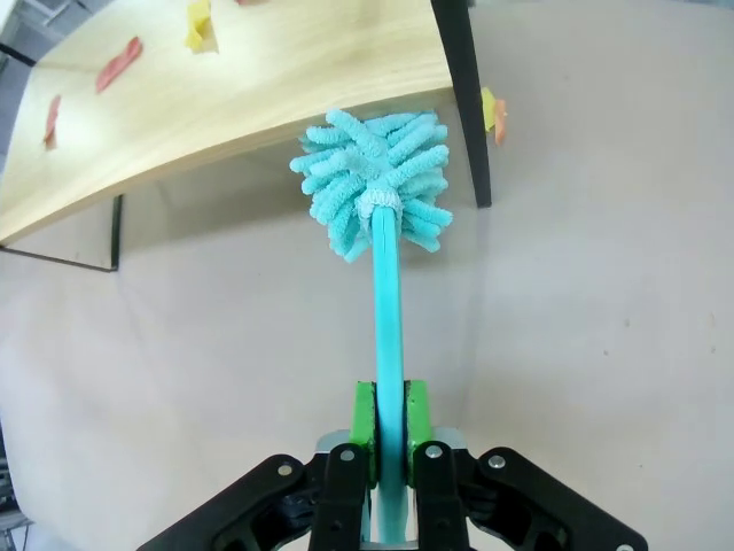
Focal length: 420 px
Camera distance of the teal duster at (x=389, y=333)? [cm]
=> Approximately 13.6 centimetres.
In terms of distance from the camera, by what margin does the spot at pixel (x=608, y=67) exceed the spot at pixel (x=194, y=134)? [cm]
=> Approximately 5.8 centimetres.
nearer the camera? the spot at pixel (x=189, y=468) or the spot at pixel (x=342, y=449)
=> The spot at pixel (x=342, y=449).
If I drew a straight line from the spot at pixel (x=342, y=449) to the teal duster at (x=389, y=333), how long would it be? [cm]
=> Approximately 4.5 centimetres.
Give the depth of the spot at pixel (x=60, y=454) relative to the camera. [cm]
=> Approximately 51.3 centimetres.
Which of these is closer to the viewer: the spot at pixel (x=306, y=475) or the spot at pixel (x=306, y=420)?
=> The spot at pixel (x=306, y=475).
